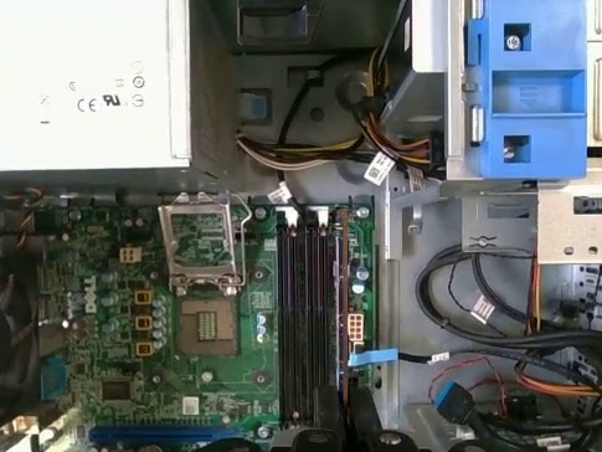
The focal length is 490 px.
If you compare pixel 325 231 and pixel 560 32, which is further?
pixel 325 231

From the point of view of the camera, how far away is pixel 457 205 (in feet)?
1.160

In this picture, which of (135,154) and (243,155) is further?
(243,155)

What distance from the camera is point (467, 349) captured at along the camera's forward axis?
1.147 ft

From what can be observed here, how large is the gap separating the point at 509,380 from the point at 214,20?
306mm

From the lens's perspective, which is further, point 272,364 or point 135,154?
point 272,364

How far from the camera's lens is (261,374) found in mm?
348

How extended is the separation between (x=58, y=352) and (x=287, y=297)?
0.557 ft

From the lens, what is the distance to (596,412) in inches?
10.68

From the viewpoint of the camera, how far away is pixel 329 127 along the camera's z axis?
35.6 cm

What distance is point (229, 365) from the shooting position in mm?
349

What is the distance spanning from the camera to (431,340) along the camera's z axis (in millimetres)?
356

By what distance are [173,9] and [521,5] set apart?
0.459 feet

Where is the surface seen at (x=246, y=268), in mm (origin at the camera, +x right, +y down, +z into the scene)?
(-39, 31, 348)

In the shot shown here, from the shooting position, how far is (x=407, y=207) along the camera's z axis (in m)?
0.352

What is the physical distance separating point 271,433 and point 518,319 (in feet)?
0.628

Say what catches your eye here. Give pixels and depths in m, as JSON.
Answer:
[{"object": "pale power supply", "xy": [49, 72], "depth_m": 0.208}, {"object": "processor socket", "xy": [206, 320], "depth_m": 0.348}, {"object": "blue bracket", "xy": [526, 72], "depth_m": 0.192}]

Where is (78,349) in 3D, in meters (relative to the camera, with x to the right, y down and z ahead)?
(-0.161, 0.089, 0.351)
